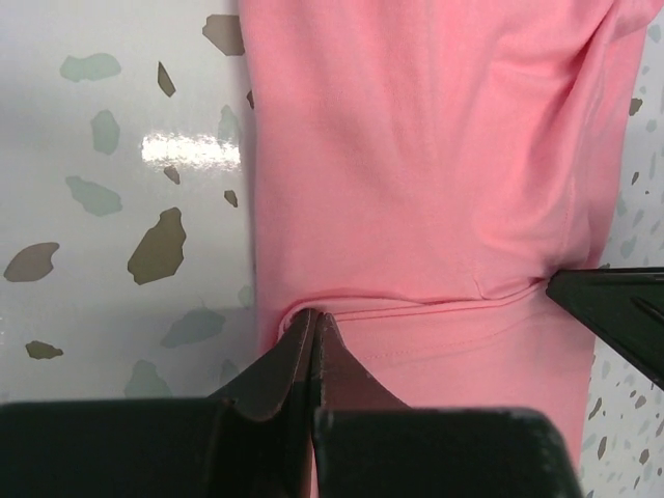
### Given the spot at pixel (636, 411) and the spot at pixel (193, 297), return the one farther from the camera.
spot at pixel (636, 411)

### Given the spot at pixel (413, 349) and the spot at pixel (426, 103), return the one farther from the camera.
spot at pixel (413, 349)

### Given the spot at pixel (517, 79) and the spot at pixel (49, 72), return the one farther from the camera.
spot at pixel (517, 79)

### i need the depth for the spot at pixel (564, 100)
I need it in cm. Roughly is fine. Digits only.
20

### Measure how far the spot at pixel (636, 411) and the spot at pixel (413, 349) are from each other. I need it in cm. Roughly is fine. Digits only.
30

